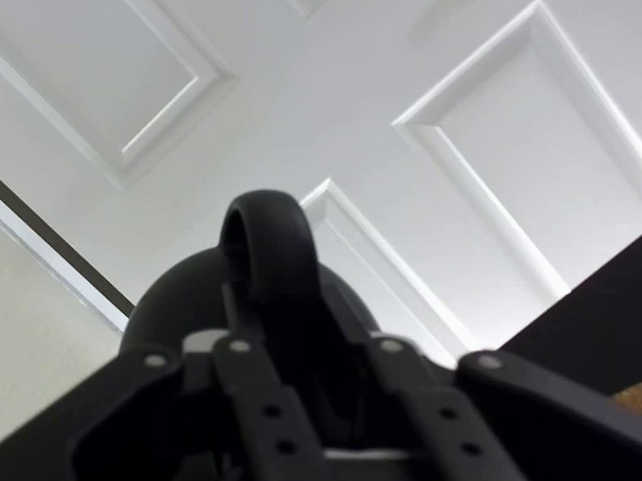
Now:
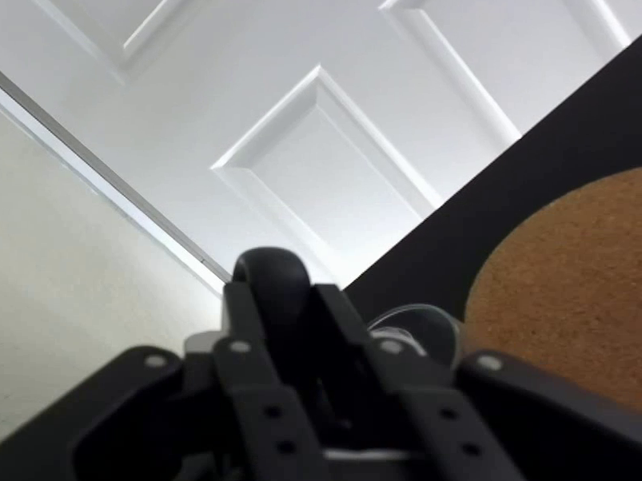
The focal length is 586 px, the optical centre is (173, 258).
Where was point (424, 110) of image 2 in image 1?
[441, 230]
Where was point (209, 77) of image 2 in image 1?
[213, 186]
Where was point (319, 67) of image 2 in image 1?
[329, 180]
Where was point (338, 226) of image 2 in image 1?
hidden
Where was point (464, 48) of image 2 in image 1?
[483, 169]
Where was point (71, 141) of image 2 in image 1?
[61, 246]
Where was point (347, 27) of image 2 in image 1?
[360, 142]
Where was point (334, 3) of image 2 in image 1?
[346, 118]
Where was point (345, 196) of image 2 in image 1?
hidden
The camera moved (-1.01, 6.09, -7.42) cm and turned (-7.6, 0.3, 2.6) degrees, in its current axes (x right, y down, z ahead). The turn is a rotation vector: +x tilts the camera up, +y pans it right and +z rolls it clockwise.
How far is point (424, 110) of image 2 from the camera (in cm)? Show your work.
Match in image 1: (441, 230)
Lens distortion: small
With the camera's turn undone = (441, 230) rotated by (7.6, -0.3, -2.6) degrees = (438, 139)
Shift in y = 139 − 110 = 29 px
Pixels from centre = 139 − 258 = -119 px
Depth = (focal length × move down − pixels from centre × move ahead) / shift = (586 × 6.09 − (-119) × (-7.42)) / 29 = (3568.74 − 882.98) / 29 = 2685.76 / 29 = 92.6 cm
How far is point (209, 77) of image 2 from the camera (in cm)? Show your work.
Match in image 1: (213, 186)
Lens distortion: small
With the camera's turn undone = (213, 186) rotated by (7.6, -0.3, -2.6) degrees = (206, 104)
Shift in y = 104 − 77 = 27 px
Pixels from centre = 104 − 258 = -154 px
Depth = (focal length × move down − pixels from centre × move ahead) / shift = (586 × 6.09 − (-154) × (-7.42)) / 27 = (3568.74 − 1142.68) / 27 = 2426.06 / 27 = 89.9 cm
